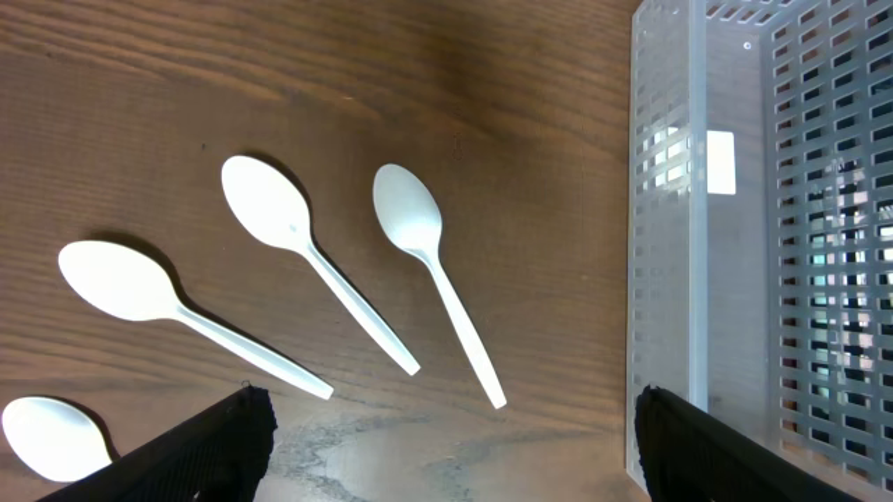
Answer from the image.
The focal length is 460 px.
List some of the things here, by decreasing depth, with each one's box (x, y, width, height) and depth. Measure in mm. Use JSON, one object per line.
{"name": "gray plastic basket", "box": [626, 0, 267, 499], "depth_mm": 315}
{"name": "white plastic spoon", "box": [374, 165, 132, 244], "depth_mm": 286}
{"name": "white plastic spoon", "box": [222, 156, 198, 219], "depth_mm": 273}
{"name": "white plastic spoon", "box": [59, 241, 274, 158], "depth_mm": 260}
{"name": "white plastic spoon", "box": [1, 396, 111, 86], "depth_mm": 254}

